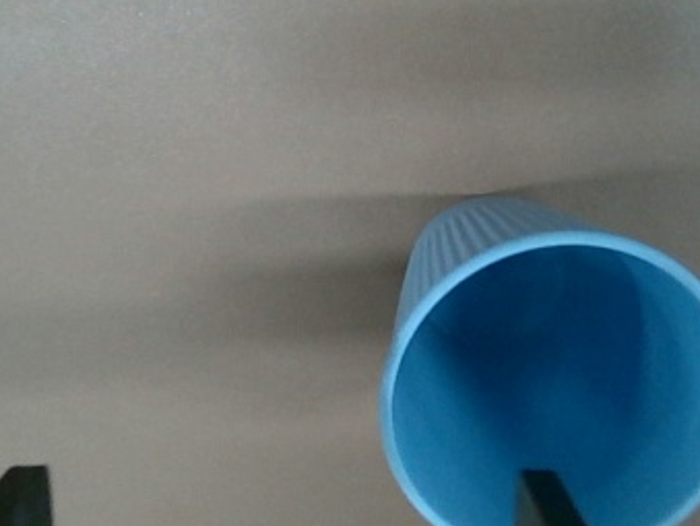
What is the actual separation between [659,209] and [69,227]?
0.668 feet

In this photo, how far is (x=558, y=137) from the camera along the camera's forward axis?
26.8cm

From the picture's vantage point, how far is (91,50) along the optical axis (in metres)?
0.259

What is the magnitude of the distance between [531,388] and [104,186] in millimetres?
157

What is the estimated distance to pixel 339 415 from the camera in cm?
29.6

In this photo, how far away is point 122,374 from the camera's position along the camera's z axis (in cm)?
29.1

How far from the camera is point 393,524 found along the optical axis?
309 millimetres

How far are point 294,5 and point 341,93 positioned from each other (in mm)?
33

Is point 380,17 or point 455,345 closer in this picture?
point 380,17

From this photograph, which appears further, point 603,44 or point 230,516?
point 230,516

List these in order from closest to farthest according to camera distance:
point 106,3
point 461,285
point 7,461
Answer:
point 106,3 → point 461,285 → point 7,461

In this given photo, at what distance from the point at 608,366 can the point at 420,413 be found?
65 millimetres

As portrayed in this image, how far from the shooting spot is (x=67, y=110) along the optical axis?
264 mm

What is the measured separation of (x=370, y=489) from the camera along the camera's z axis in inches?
12.00

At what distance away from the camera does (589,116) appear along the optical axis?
26.6 cm

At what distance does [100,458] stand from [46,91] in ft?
0.447

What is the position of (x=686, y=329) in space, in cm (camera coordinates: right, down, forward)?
(8.4, 1.6, 20.2)

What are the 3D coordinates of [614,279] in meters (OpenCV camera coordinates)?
(0.082, 0.005, 0.250)

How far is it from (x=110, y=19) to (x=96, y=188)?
57 mm

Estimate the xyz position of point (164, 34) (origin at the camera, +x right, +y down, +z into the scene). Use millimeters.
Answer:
(-61, -75, 257)

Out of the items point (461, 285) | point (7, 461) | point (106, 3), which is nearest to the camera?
point (106, 3)

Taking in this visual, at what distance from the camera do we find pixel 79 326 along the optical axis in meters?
0.286

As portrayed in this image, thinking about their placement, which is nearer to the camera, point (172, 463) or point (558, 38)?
point (558, 38)
